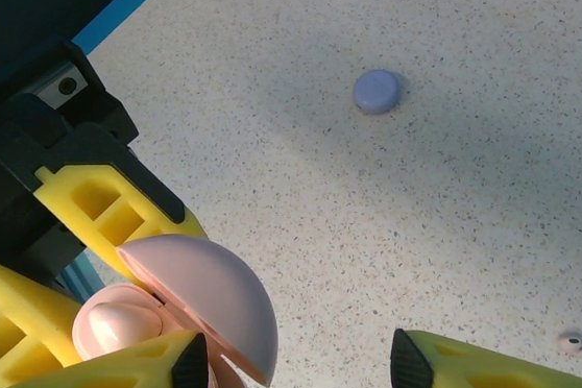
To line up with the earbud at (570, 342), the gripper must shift right.
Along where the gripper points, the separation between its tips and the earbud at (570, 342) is 16.1 centimetres.
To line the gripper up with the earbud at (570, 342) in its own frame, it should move 21.0 centimetres to the right and 16.4 centimetres down.
